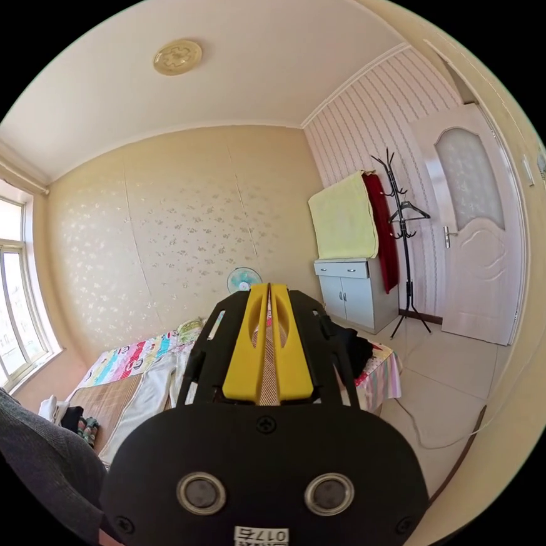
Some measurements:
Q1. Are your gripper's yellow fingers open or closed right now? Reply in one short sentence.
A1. My gripper's fingers are closed.

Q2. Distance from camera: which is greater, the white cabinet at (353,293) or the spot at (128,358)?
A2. the white cabinet

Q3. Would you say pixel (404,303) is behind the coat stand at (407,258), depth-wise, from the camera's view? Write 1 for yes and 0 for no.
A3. 1

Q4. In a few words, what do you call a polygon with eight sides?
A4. An octagon

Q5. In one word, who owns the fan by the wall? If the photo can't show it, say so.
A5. Unknown

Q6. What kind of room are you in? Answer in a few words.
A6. A bedroom

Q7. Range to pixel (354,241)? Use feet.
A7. 6.2 ft

